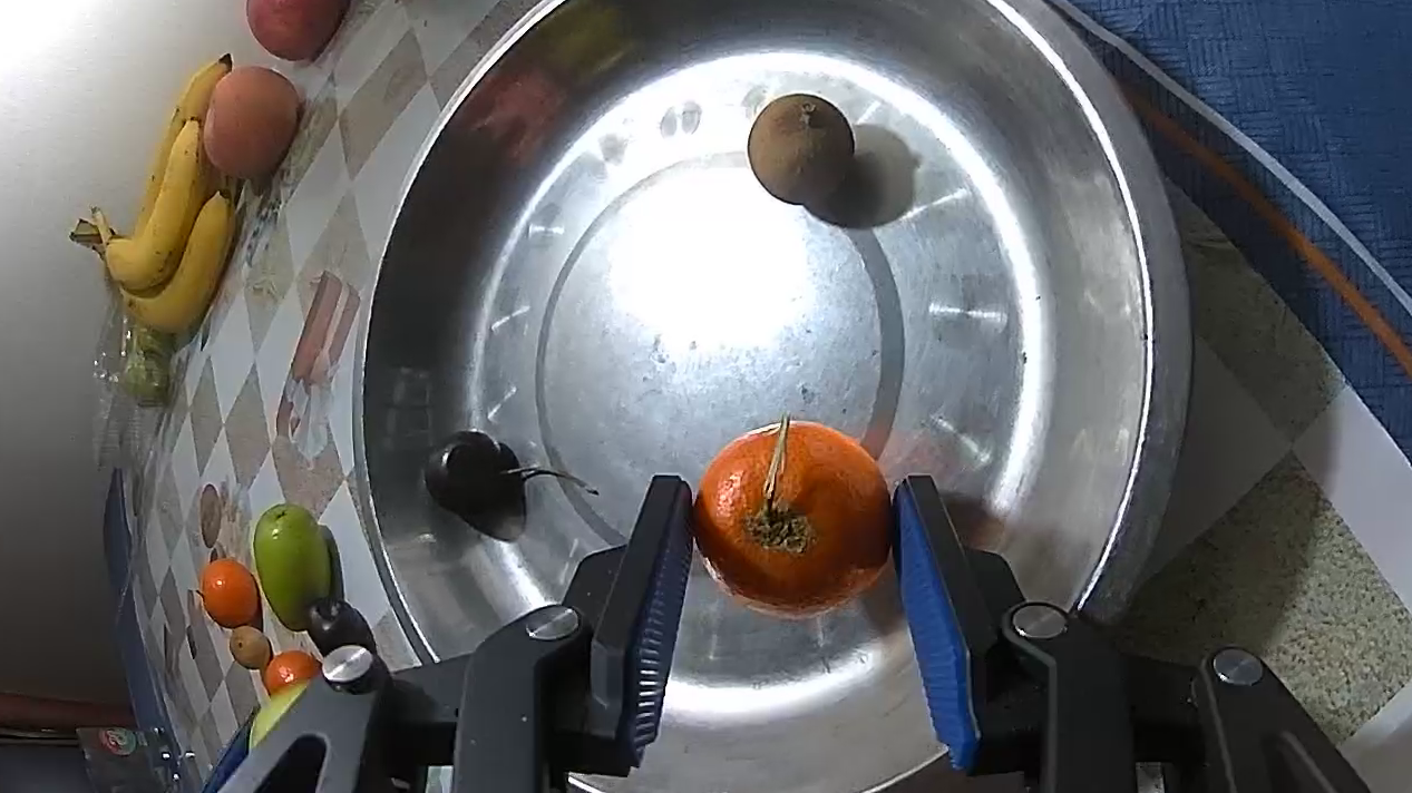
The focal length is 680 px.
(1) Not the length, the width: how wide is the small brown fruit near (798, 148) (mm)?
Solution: 26
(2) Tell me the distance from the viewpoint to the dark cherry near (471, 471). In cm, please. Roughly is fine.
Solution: 19
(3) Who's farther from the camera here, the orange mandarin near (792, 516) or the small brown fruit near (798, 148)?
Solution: small brown fruit
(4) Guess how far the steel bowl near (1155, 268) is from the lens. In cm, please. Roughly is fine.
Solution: 10
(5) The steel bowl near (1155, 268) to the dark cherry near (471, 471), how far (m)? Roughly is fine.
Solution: 0.19
